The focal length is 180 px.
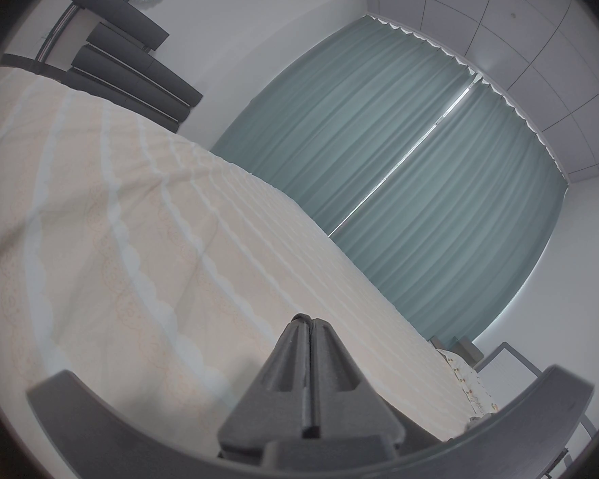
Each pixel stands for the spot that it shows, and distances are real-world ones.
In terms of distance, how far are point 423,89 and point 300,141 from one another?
1.295 metres

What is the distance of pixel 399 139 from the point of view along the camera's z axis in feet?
3.972

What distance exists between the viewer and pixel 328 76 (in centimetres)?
132.8

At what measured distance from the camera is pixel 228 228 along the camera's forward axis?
0.252 meters

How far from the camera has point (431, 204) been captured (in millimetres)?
1167

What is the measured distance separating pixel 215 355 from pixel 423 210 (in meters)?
1.530

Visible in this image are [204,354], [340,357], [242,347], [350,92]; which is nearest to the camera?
[340,357]

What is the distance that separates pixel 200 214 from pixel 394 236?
4.502ft

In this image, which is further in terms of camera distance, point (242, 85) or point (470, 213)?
point (242, 85)

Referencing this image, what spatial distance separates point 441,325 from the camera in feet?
3.885

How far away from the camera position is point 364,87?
124.5 cm

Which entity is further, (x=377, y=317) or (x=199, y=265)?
(x=377, y=317)

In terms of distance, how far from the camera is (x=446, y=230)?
1.139 meters

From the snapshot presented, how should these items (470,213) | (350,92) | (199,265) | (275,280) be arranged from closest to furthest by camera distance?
(199,265)
(275,280)
(470,213)
(350,92)

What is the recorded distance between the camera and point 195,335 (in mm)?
105

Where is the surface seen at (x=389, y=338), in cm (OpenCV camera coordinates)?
(23.7, 26.6, 40.1)

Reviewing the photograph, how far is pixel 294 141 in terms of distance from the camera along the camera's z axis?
4.968 ft

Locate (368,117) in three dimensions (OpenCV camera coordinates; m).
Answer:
(0.595, -1.068, 1.276)

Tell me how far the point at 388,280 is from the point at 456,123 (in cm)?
152.5

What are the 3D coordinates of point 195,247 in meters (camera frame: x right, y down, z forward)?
(-0.109, 0.009, 0.171)

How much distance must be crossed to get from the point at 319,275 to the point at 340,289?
0.083 meters

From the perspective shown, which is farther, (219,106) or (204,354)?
(219,106)

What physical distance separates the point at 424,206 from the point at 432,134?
25.33 inches
